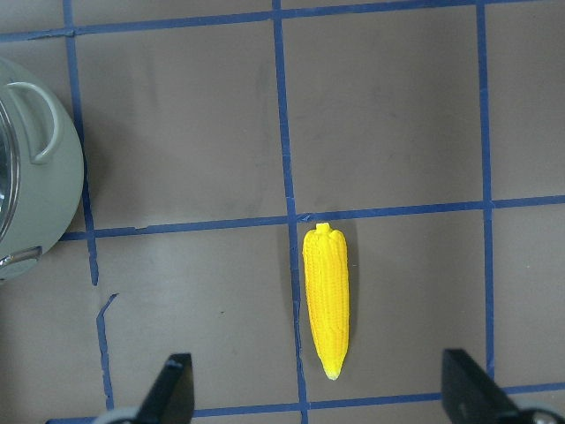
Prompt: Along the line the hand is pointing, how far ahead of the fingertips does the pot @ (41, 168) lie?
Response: Estimated 8.9 in.

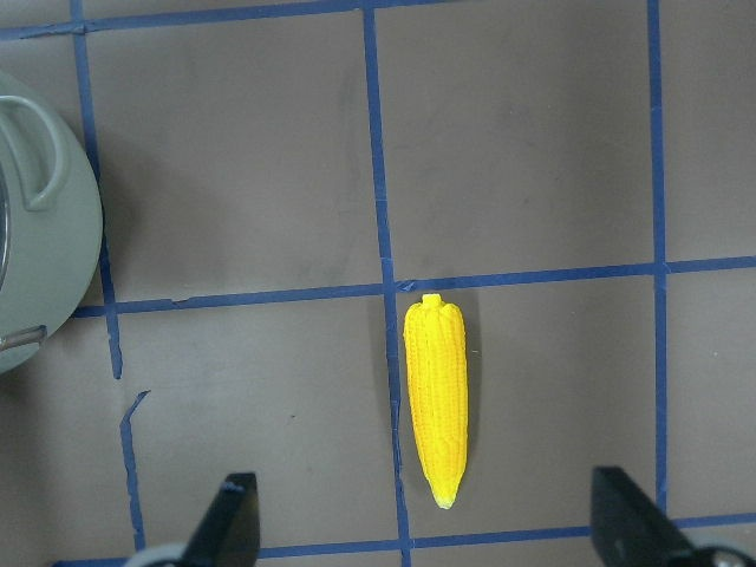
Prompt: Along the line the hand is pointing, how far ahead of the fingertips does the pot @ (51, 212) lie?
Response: Estimated 8.7 in.

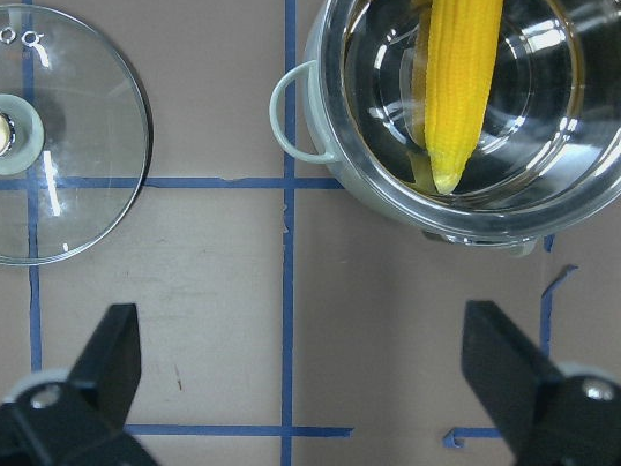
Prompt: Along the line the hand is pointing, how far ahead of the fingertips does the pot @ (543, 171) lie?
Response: Estimated 10.3 in.

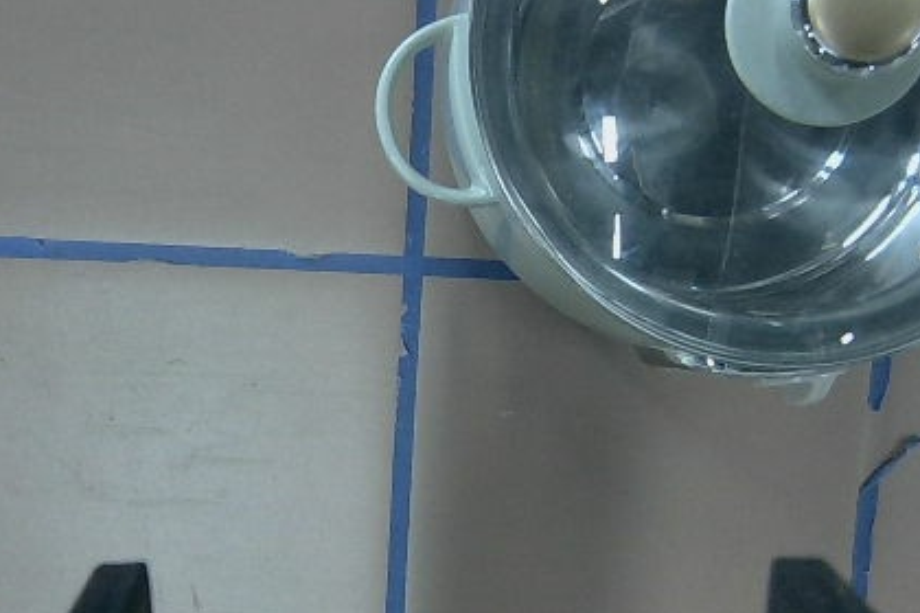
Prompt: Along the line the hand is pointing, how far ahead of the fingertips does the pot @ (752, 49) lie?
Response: Estimated 8.0 in.

